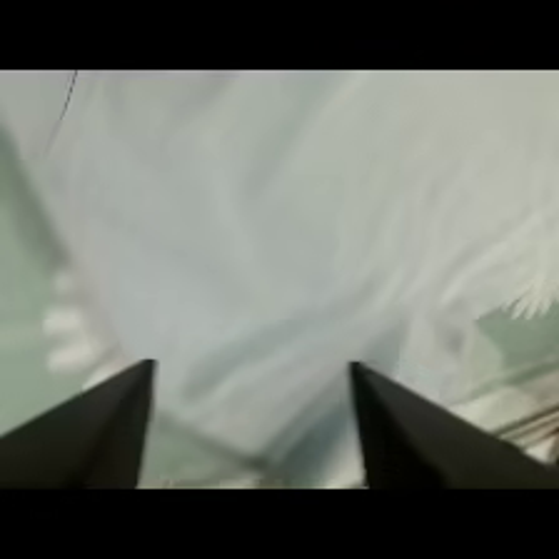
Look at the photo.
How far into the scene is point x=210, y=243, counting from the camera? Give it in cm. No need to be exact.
27 cm
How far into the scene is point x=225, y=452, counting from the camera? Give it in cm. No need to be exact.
34 cm
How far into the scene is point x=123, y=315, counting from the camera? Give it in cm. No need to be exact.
26 cm
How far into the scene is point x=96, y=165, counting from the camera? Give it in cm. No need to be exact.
23 cm
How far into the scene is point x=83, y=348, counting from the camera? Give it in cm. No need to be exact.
26 cm
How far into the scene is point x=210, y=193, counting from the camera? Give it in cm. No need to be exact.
26 cm
